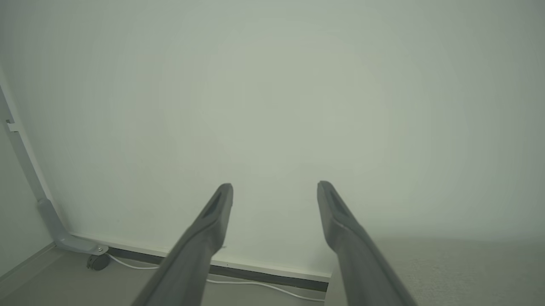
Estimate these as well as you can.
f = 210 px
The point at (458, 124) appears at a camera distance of 40 centimetres.
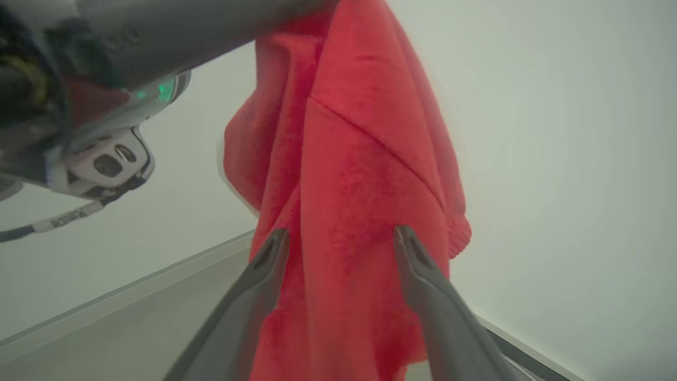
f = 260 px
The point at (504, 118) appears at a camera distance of 44 centimetres.
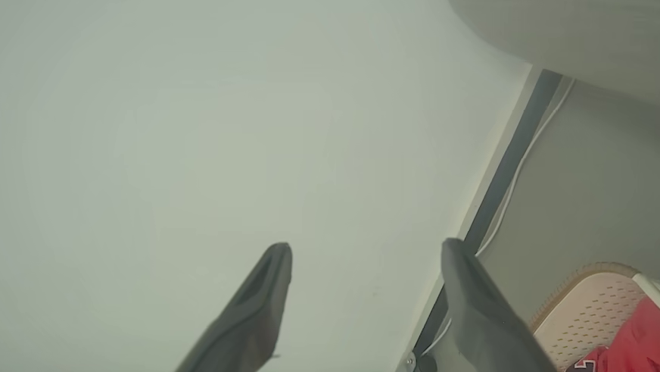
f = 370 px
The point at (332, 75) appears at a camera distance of 61 centimetres.
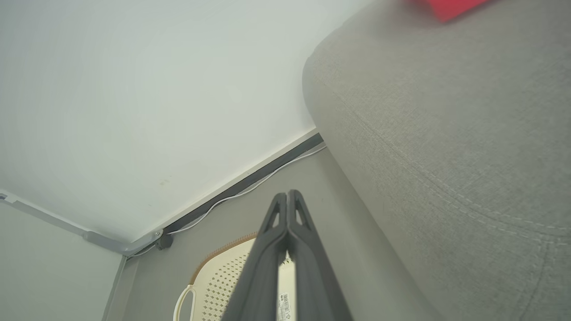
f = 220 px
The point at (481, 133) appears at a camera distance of 16 centimetres.
